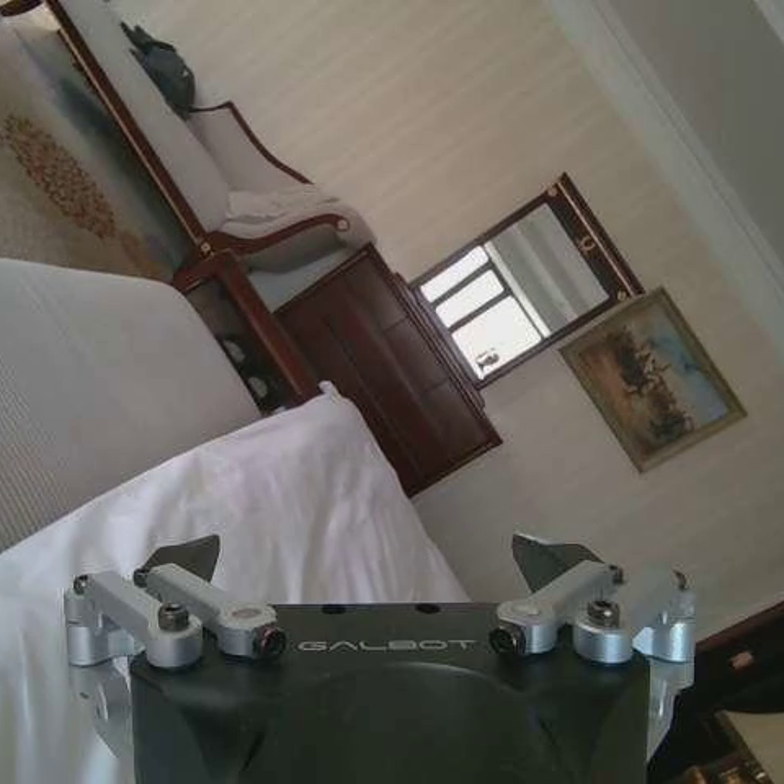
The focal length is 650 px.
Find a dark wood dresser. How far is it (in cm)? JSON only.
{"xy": [368, 338], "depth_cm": 317.2}
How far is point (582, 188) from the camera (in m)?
3.35
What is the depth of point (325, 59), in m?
3.50
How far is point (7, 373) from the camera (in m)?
0.83
